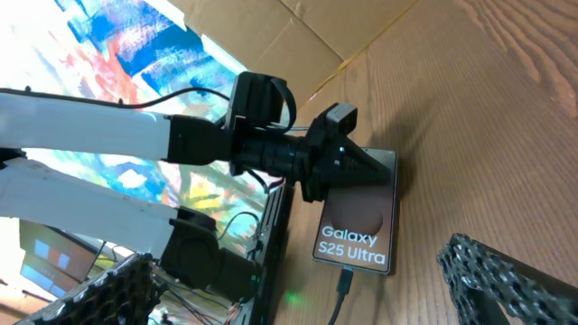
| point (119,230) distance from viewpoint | 34.1 cm. |
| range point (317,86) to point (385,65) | 28.1 cm. |
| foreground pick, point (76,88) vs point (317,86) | Point (317,86). |
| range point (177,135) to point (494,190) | 32.3 cm. |
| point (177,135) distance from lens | 34.1 cm. |
